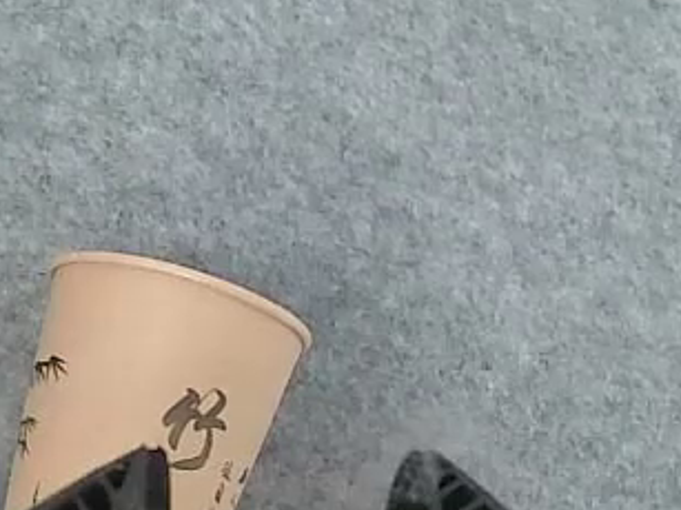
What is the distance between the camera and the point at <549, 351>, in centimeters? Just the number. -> 39.0
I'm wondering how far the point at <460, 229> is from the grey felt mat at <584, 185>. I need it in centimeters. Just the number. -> 6.9
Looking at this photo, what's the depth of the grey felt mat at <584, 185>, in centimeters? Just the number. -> 42.5
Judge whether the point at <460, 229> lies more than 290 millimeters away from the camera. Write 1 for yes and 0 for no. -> 1
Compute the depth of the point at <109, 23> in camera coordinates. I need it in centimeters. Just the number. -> 33.7
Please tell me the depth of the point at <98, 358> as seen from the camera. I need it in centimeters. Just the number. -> 24.1
